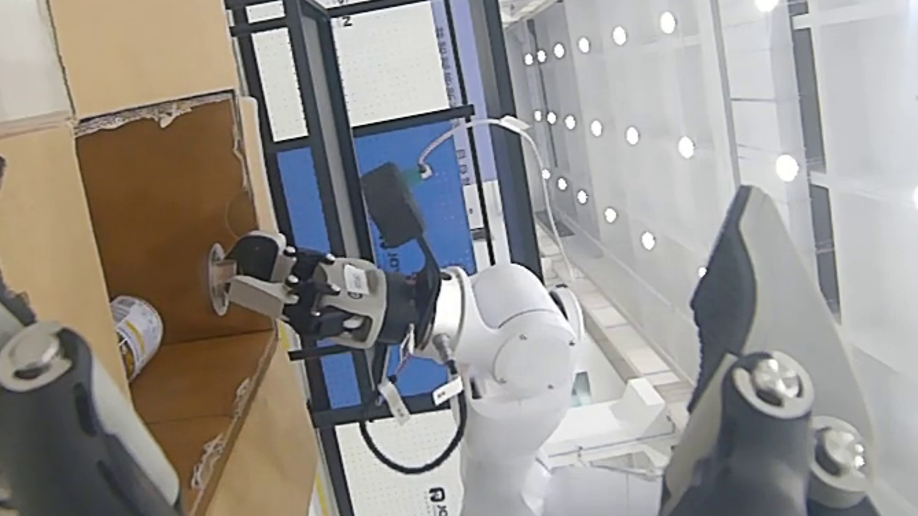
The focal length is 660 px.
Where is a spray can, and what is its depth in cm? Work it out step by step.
Location: (133, 320)
Edges: (132, 296), (146, 362)
Span in the image = sqrt((146 - 132)**2 + (362 - 296)**2) = 67 px
Actual span ~ 5.6 cm
Depth = focal length * actual span / span in the image = 660 * 5.6 / 67 = 55.2 cm
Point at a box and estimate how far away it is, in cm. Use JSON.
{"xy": [115, 194], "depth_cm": 59.6}
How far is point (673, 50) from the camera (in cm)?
616.8
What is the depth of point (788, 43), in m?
5.06
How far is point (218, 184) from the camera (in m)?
0.60
